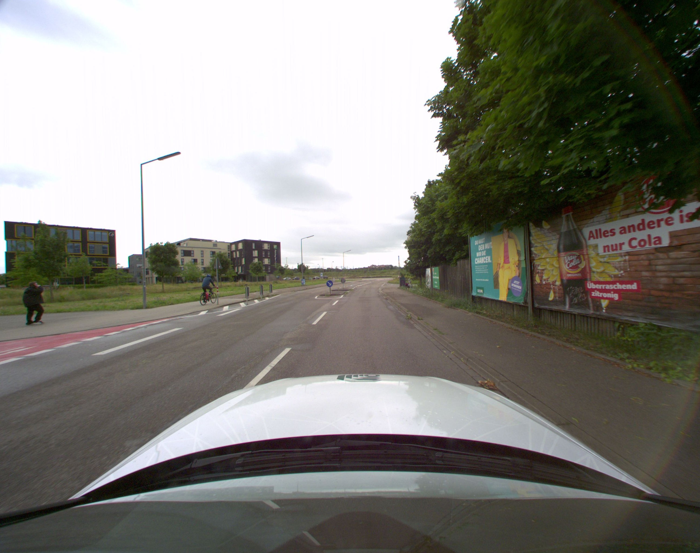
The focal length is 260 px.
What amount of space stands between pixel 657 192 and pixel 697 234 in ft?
3.92

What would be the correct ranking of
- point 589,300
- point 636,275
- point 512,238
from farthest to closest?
point 512,238
point 589,300
point 636,275

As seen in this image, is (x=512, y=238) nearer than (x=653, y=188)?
No

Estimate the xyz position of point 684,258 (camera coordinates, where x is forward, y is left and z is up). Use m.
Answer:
(3.72, -4.68, 0.24)

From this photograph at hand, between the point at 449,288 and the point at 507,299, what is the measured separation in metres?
6.61

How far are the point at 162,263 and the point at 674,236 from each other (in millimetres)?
43412

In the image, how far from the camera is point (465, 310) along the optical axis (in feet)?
32.2

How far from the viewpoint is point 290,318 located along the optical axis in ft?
32.5

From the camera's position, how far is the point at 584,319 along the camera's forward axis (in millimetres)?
5525

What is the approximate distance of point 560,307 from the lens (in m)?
5.97

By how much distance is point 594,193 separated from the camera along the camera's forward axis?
13.9 feet

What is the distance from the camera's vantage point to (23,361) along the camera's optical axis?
5455mm

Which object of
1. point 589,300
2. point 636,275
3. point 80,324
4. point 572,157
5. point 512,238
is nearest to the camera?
point 572,157

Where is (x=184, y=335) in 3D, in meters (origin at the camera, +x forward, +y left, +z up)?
(7.62, 4.97, -1.73)

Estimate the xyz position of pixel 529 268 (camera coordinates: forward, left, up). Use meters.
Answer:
(6.89, -4.60, 0.17)

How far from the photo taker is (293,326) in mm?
8238

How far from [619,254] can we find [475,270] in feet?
18.7

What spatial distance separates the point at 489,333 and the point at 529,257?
7.85 ft

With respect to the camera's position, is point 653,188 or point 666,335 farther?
point 666,335

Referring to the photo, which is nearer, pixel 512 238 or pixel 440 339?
pixel 440 339

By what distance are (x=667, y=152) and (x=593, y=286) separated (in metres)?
3.63

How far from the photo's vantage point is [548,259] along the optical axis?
20.6 ft

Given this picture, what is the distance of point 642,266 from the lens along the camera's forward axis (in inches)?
169
